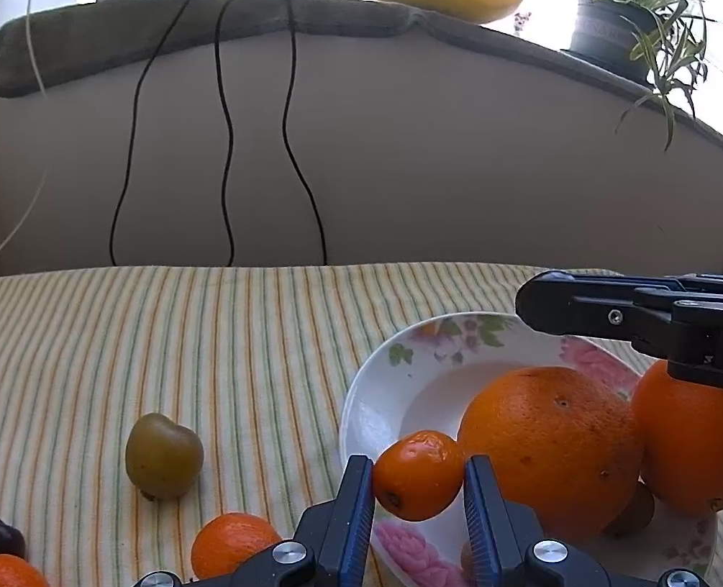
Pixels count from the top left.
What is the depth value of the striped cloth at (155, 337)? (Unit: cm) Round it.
About 23 centimeters.
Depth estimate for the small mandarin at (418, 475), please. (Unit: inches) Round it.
That's 4 inches.
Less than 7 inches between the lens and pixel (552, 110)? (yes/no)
no
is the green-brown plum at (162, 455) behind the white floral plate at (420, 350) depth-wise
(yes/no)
no
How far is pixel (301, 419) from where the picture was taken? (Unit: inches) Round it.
About 8 inches from the camera.
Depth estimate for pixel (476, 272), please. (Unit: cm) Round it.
33 centimeters or so.
